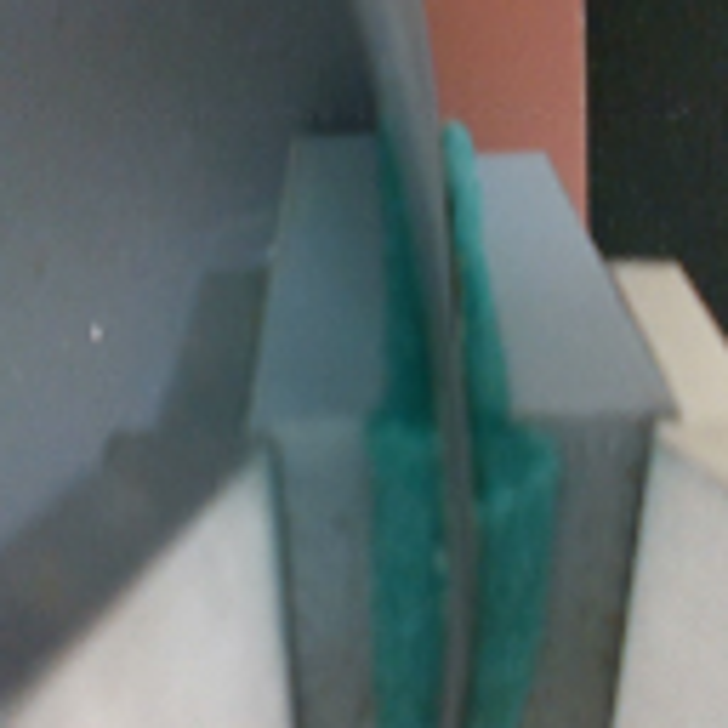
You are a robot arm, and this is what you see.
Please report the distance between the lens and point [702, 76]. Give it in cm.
13.7 cm
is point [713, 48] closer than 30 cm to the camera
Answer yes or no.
yes
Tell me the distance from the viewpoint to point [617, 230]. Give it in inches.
5.8 in
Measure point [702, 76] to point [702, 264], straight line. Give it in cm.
3.0 cm
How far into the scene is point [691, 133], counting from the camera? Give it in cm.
14.1 cm
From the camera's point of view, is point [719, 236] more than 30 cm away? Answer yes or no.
no
